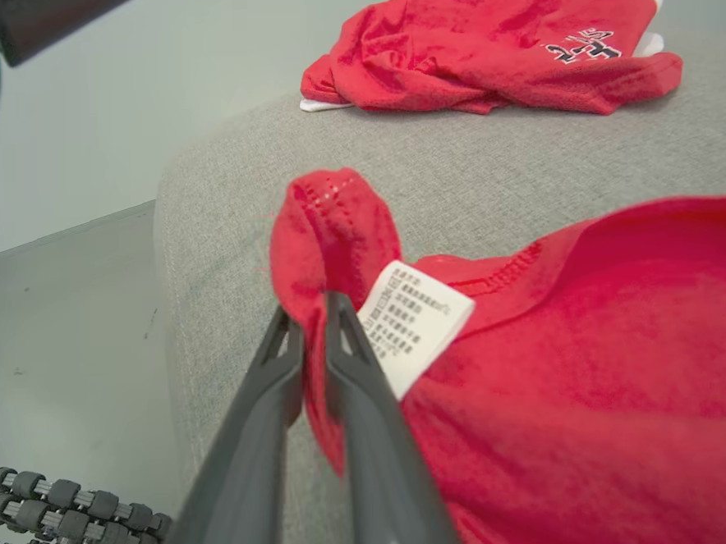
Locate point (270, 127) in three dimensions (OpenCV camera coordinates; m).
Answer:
(-0.076, -0.121, 0.331)

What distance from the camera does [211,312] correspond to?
0.670 feet

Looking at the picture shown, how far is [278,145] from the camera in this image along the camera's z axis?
0.991 feet

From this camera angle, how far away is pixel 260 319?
0.194 meters

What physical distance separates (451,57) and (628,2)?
0.115 metres

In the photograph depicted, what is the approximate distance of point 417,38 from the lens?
0.327 m

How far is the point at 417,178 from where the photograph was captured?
24.2cm

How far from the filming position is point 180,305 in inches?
8.46

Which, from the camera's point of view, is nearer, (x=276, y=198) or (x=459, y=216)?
(x=459, y=216)

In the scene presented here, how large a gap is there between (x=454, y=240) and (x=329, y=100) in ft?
0.614

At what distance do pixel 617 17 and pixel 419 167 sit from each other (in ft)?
0.552

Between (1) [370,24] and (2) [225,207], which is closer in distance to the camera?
(2) [225,207]

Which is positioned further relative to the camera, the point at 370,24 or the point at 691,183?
the point at 370,24

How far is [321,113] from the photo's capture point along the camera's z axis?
32.5 cm

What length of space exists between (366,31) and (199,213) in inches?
7.82

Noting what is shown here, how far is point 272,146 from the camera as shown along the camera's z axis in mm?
305

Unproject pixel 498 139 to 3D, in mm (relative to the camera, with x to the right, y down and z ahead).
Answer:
(81, -80, 258)

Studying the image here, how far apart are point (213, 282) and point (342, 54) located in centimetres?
21.5

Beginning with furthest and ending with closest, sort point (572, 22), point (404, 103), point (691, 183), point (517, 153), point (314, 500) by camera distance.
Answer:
point (572, 22) → point (404, 103) → point (517, 153) → point (691, 183) → point (314, 500)

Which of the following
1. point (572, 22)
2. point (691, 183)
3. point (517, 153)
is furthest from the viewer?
point (572, 22)

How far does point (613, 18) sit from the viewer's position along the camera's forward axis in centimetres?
28.1

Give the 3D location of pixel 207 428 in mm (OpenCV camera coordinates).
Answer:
(-64, 66, 162)

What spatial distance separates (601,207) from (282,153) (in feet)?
0.652
